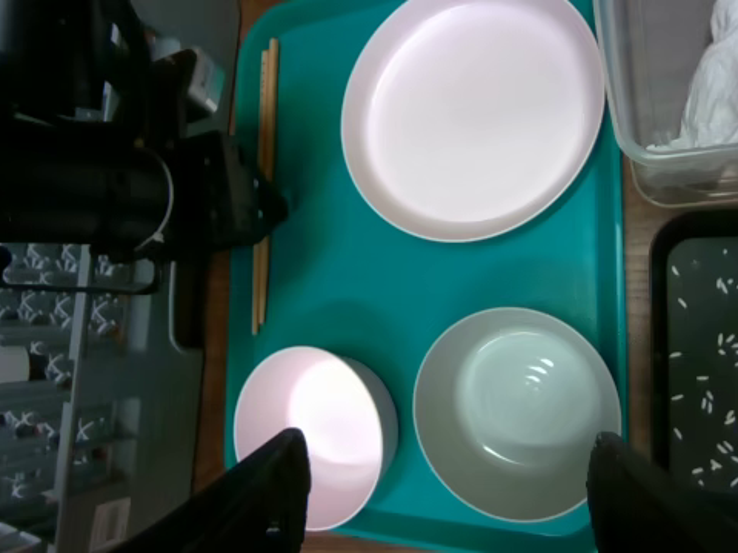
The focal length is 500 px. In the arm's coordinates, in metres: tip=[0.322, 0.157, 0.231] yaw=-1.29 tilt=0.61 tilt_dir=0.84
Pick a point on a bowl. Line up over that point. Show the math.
Bowl: at (517, 404)
Where the gripper would land: (574, 357)
Offset right in the picture ≈ -0.036 m
Offset up in the picture ≈ -0.031 m
Picture right, in the arm's axes = (cos(yaw), sin(yaw)) = (cos(-1.29), sin(-1.29)) = (0.277, -0.961)
Picture up, in the arm's axes = (-sin(yaw), cos(yaw)) = (0.961, 0.277)
Move = offset right × picture right + offset up × picture up = -0.036 × (0.277, -0.961) + (-0.031) × (0.961, 0.277) = (-0.040, 0.026) m
New position = tip + move = (0.322, 0.157) + (-0.040, 0.026) = (0.282, 0.183) m
Distance to move = √((-0.040)² + 0.026²) = 0.048 m
Already lined up (within 0.02 m)? 0.048 ≥ 0.02, so no
